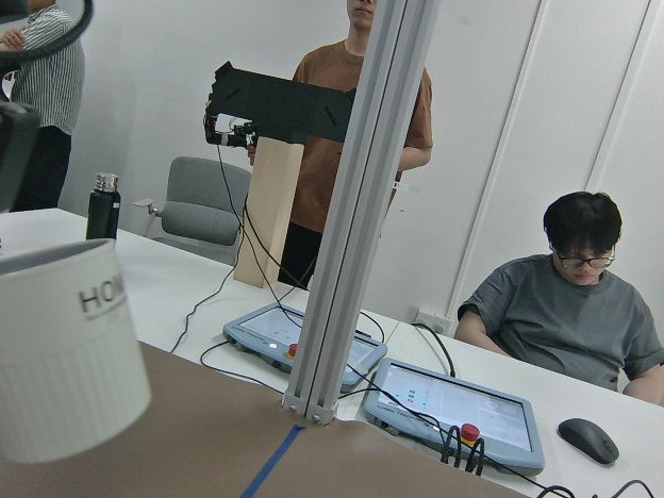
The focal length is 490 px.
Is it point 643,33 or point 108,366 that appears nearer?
point 108,366

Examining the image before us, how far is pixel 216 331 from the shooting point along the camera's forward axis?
3.404 feet

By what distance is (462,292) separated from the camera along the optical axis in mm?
2475

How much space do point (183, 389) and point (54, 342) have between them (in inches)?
18.21

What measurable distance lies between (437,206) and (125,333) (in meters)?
2.310

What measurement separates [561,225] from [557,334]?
12.77 inches

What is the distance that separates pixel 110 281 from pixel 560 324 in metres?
1.447

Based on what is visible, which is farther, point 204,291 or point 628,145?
point 628,145

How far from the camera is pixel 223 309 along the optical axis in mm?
1152

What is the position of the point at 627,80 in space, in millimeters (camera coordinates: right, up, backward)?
(1271, 727, -2107)

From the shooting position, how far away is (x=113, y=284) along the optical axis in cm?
22.1

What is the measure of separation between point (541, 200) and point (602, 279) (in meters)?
0.866

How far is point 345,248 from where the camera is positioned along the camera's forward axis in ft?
1.879

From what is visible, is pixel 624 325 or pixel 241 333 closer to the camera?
pixel 241 333

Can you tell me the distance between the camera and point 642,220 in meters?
2.191

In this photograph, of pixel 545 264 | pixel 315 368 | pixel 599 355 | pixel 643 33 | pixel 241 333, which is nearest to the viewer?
pixel 315 368

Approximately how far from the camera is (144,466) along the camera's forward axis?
496mm

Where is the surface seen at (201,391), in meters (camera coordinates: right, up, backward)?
(-0.169, -0.185, -0.640)

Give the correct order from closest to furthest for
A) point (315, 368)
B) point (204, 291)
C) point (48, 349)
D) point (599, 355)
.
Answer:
point (48, 349) < point (315, 368) < point (204, 291) < point (599, 355)

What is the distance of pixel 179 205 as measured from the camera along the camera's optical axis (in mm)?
2577

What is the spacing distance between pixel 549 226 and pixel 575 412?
0.665m

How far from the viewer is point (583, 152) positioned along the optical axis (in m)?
2.212

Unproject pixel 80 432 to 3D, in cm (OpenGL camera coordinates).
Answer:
(-10.7, -7.8, -20.9)
